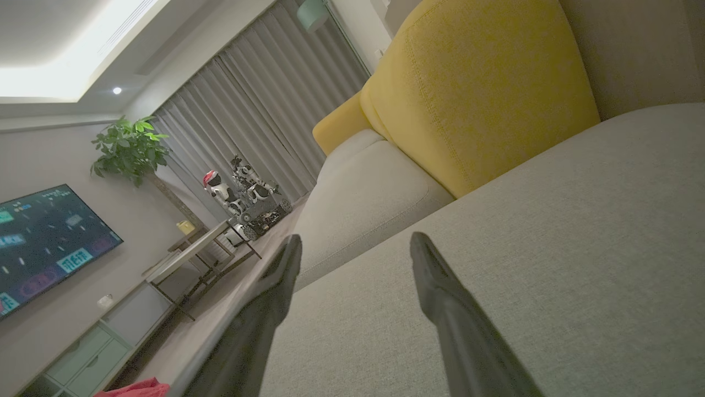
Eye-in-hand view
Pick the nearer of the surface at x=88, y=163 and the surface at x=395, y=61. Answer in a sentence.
The surface at x=395, y=61 is the nearer one.
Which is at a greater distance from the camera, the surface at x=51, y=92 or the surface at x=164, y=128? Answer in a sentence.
It would be the surface at x=164, y=128.
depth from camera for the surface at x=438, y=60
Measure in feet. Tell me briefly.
Depth: 1.6 feet.
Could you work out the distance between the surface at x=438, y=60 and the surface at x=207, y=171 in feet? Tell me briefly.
About 13.4 feet apart.
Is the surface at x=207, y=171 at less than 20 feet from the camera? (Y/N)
Y
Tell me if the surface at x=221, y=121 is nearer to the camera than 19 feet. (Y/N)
Y
